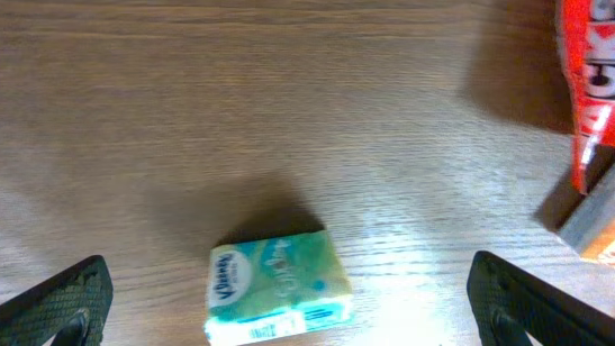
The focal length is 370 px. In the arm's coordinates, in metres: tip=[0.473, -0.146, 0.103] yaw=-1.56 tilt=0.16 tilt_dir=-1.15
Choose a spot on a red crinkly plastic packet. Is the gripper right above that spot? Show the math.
Red crinkly plastic packet: at (602, 18)
Where the gripper would land: (260, 129)
Gap right in the image ≈ 0.162 m
Gap up in the image ≈ 0.058 m
Image right, in the arm's axes = (cos(yaw), sin(yaw)) = (cos(-1.56), sin(-1.56)) = (0.011, -1.000)
Image up, in the arm's axes = (-sin(yaw), cos(yaw)) = (1.000, 0.011)
Move = gap right × image right + gap up × image up = 0.162 × (0.011, -1.000) + 0.058 × (1.000, 0.011) = (0.060, -0.161) m
New position = tip + move = (0.473, -0.146) + (0.060, -0.161) = (0.533, -0.307) m
Distance to move = √(0.060² + (-0.161)²) = 0.172 m
Lined up (within 0.02 m)? 0.172 ≥ 0.02, so no
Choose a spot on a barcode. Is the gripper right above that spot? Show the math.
Barcode: at (267, 329)
Where the gripper would land: (260, 129)
Gap right in the image ≈ -0.003 m
Gap up in the image ≈ -0.088 m
Image right, in the arm's axes = (cos(yaw), sin(yaw)) = (cos(-1.56), sin(-1.56)) = (0.011, -1.000)
Image up, in the arm's axes = (-sin(yaw), cos(yaw)) = (1.000, 0.011)
Move = gap right × image right + gap up × image up = -0.003 × (0.011, -1.000) + (-0.088) × (1.000, 0.011) = (-0.088, 0.002) m
New position = tip + move = (0.473, -0.146) + (-0.088, 0.002) = (0.385, -0.144) m
Distance to move = √((-0.088)² + 0.002²) = 0.088 m
Lined up (within 0.02 m)? 0.088 ≥ 0.02, so no
